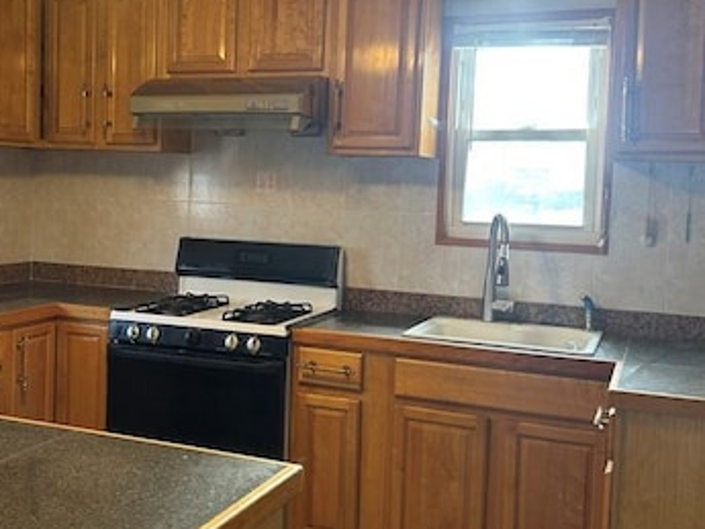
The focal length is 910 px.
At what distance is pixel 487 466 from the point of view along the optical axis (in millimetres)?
3025

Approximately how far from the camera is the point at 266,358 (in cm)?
318

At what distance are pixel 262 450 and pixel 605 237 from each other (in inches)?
57.4

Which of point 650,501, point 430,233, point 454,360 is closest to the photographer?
point 650,501

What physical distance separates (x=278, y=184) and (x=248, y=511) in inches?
99.2

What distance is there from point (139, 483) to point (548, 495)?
5.96 feet

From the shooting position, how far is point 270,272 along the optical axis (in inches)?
149

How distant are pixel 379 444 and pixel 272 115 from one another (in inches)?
48.3

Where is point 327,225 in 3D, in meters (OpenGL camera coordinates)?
(-0.10, 0.16, -3.75)

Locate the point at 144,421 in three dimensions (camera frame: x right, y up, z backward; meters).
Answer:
(-0.77, -0.58, -3.33)

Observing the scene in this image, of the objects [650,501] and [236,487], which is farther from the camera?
[650,501]

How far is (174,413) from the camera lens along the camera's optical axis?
3287 millimetres

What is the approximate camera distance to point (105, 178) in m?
4.09

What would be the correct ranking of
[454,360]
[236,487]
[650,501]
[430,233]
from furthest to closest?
[430,233] → [454,360] → [650,501] → [236,487]

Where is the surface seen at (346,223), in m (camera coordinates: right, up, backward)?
(-0.03, 0.17, -3.73)

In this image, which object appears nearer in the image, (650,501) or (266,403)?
(650,501)

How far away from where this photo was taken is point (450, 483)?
3073 millimetres

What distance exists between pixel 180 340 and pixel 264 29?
1.23 m

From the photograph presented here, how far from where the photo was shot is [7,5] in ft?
11.7

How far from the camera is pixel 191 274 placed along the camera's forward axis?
3.91 meters

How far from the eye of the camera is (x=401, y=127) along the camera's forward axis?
3.35 meters

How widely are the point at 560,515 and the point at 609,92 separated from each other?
1.41 metres

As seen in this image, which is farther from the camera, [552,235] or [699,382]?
[552,235]
